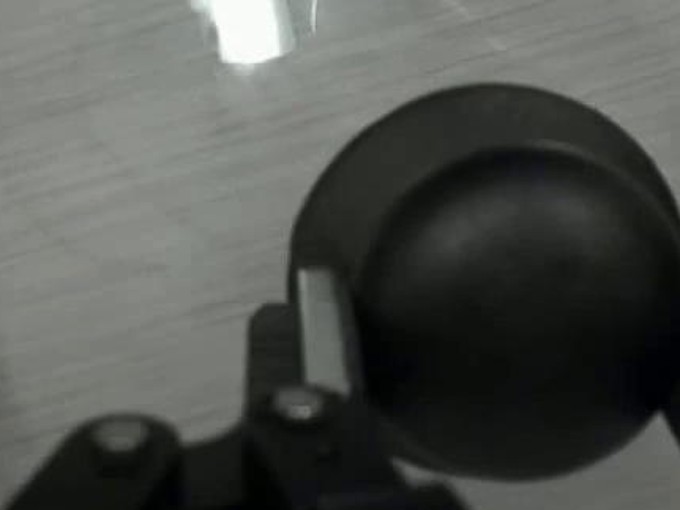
What depth would a depth sensor at the camera report for point column 134, row 119? Use a full sentence.
The estimated depth of point column 134, row 119 from the camera is 0.272 m.
Say the depth of the knob at pixel column 521, row 310. Use a full sentence.
The camera sees the knob at pixel column 521, row 310 at a depth of 0.153 m.
Give me the depth of point column 196, row 190. Use a full sentence.
The camera depth at point column 196, row 190 is 0.276 m.
quick check: point column 600, row 27 or point column 559, row 398 closer to cam? Use a full sentence.
Between point column 559, row 398 and point column 600, row 27, the nearer to the camera turns out to be point column 559, row 398.
